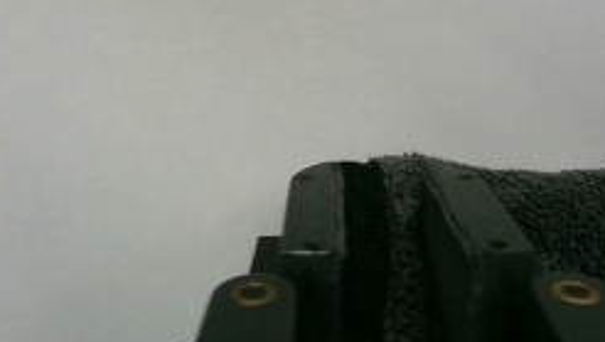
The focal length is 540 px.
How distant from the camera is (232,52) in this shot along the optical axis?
0.502 feet

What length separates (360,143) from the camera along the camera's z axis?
0.445 ft

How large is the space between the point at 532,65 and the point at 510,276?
0.091 m

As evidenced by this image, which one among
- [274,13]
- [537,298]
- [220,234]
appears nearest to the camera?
[537,298]

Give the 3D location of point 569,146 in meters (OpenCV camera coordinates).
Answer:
(0.067, -0.006, 0.130)

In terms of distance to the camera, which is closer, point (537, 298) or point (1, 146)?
point (537, 298)

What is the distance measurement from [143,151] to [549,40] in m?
0.115

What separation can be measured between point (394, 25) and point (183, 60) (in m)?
0.061

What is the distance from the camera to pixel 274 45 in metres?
0.153

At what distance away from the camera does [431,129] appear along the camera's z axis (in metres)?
0.136

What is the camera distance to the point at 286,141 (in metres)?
0.138

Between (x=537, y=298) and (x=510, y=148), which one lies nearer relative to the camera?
(x=537, y=298)

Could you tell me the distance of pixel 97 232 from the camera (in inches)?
5.12

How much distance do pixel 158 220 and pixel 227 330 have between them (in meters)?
0.073

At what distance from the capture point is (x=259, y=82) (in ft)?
0.483

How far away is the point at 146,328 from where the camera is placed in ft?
0.389

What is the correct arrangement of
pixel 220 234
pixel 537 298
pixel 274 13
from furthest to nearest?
pixel 274 13, pixel 220 234, pixel 537 298

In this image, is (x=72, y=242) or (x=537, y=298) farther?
(x=72, y=242)

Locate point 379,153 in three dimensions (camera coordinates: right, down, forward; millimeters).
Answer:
(20, -4, 134)

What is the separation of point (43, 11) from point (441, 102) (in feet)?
0.401

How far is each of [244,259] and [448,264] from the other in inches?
2.22

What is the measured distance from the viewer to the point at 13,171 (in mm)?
140

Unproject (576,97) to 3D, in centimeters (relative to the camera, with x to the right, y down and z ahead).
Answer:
(7.3, -2.0, 13.7)
